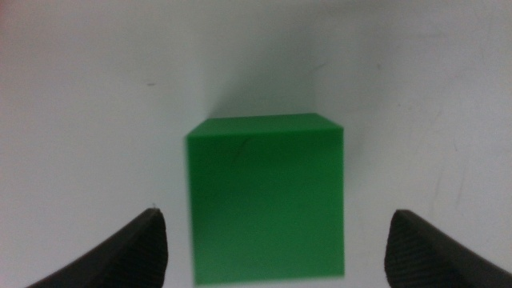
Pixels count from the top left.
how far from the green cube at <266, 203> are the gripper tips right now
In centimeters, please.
The fingertips are 1.4 centimeters from the green cube at <266, 203>.
